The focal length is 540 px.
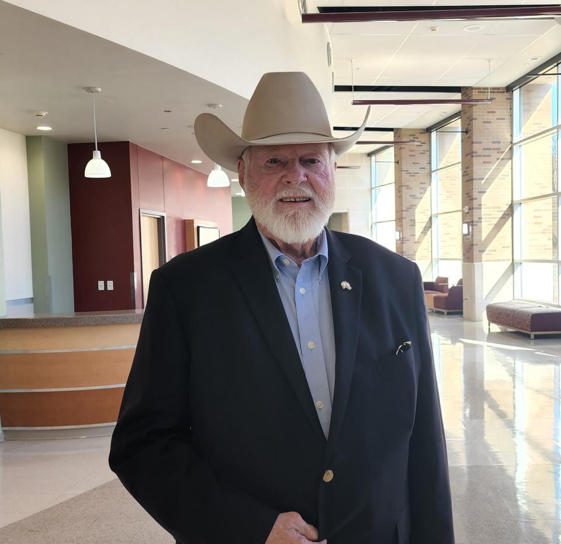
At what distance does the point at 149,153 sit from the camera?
860 centimetres

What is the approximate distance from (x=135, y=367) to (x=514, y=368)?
6.98 m

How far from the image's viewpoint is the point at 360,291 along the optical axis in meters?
1.41

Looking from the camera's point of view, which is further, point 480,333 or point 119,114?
point 480,333

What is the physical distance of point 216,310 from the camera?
134 cm

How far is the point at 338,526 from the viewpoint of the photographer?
1.23 m

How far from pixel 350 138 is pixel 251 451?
36.9 inches

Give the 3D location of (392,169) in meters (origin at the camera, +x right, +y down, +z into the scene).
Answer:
(3.90, -3.54, 18.78)

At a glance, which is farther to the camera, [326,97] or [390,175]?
[390,175]

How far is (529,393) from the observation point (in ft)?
19.6

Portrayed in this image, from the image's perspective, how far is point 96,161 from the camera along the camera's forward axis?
559 centimetres

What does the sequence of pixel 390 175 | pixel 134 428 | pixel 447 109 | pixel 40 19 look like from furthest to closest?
pixel 390 175 > pixel 447 109 > pixel 40 19 > pixel 134 428

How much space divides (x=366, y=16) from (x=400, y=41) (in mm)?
3030

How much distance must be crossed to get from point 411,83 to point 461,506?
10.6 m

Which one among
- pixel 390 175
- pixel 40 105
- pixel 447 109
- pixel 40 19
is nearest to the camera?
pixel 40 19

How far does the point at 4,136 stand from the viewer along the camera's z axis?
22.1ft

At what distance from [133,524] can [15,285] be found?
15.7 feet

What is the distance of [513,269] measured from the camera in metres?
12.5

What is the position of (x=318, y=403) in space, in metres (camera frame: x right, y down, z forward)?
(0.09, 0.31, 1.29)

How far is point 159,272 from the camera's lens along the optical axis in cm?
138

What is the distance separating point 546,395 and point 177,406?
18.5ft

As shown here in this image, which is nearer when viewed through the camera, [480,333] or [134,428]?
[134,428]

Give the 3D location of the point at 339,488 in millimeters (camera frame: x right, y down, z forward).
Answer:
(135, 497, 1245)
